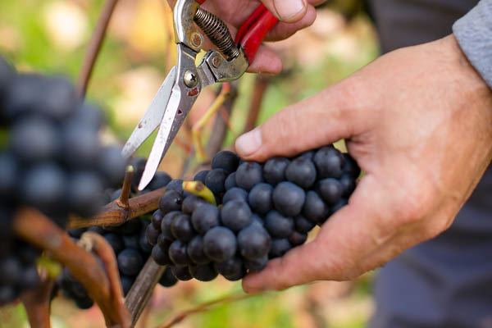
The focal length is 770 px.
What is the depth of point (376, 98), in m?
0.342
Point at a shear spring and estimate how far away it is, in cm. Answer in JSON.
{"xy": [216, 33], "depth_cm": 38.2}
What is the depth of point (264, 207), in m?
0.314
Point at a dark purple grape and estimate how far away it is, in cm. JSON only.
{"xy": [34, 139], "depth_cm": 22.8}
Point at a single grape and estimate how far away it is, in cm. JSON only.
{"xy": [220, 243], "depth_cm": 30.2}
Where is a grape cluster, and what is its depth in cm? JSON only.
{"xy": [248, 211], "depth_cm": 31.0}
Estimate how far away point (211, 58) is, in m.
0.386
